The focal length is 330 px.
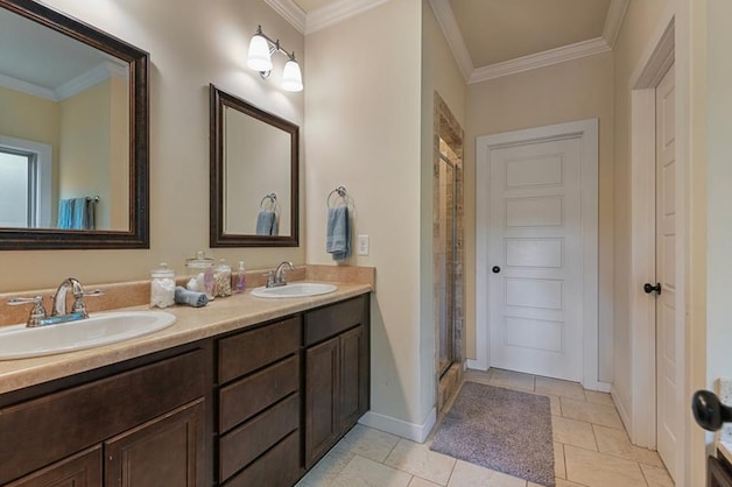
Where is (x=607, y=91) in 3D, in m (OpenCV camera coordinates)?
(1.91, -1.20, 2.55)

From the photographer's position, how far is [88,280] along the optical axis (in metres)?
1.26

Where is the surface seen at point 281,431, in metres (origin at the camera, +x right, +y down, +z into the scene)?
(-0.36, 0.80, 1.38)

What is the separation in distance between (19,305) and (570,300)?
3.30 metres

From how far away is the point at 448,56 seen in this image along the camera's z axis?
8.14 feet

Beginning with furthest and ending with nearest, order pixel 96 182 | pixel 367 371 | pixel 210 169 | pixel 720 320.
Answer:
pixel 367 371
pixel 210 169
pixel 96 182
pixel 720 320

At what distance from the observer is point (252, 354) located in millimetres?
1247

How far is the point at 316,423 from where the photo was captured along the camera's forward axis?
1574mm

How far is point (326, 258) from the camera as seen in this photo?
223cm

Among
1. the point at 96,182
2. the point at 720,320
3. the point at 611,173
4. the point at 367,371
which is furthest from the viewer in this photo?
the point at 611,173

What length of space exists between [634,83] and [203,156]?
240cm

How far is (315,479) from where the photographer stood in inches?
62.6

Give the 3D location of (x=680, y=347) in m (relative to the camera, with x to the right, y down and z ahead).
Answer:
(1.10, 0.36, 1.13)

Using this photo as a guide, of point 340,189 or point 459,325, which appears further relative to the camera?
point 459,325

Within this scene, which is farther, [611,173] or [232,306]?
[611,173]

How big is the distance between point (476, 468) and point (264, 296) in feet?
4.54

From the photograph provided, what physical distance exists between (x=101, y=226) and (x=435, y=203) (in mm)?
1733

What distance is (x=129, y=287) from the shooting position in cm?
135

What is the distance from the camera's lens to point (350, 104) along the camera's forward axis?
2128 mm

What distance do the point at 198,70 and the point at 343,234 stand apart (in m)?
1.15

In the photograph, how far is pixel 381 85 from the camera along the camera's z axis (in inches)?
79.3

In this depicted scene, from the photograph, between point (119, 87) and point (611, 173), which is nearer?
point (119, 87)

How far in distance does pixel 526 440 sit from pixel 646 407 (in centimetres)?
68
